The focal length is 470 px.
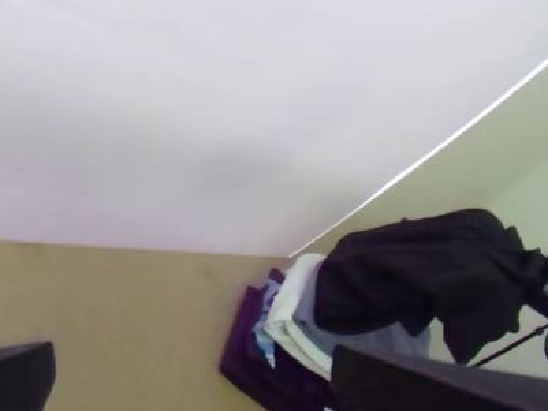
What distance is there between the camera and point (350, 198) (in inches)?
47.64

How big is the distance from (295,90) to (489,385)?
27.77 inches

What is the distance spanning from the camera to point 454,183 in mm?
1493

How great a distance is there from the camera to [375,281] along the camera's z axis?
0.597m

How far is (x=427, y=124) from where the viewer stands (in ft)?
3.446

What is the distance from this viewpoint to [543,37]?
941 millimetres

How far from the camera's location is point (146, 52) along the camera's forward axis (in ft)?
1.766

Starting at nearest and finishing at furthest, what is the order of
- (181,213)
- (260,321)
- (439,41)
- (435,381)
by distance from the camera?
(435,381) < (260,321) < (439,41) < (181,213)

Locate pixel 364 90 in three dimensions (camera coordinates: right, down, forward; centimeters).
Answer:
(16.6, -20.5, 82.2)

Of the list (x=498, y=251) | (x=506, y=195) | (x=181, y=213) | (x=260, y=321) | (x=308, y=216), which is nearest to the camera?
(x=498, y=251)

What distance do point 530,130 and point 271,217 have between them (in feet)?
3.189

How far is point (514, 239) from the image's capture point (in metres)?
0.583

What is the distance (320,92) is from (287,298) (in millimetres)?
343

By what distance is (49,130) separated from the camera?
0.563 meters

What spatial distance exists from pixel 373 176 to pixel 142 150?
650mm

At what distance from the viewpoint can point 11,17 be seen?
0.403 metres

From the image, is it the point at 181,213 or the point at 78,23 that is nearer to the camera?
the point at 78,23

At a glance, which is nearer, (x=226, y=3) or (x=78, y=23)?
(x=78, y=23)

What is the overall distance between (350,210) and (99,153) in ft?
2.579

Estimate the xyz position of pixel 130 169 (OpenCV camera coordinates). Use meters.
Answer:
(-0.223, -0.057, 0.714)

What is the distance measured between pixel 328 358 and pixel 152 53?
0.475 meters

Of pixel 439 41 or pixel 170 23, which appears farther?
pixel 439 41

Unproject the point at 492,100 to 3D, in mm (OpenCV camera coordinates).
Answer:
(568, -271, 1100)
